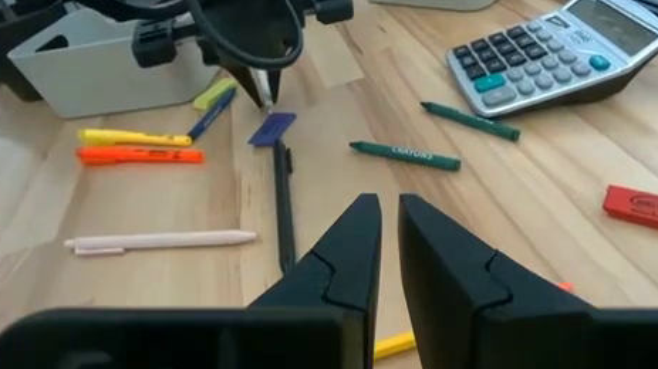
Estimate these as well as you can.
Which side should I shove the calculator from, left or right, so it slides out of the frame across the more distant side edge? -> right
In a left-to-right mirrored copy of this picture, which half holds the calculator: left or right? -> left
If the photo is cropped starting at the upper edge, would the green crayon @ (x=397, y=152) be removed before the calculator? -> no
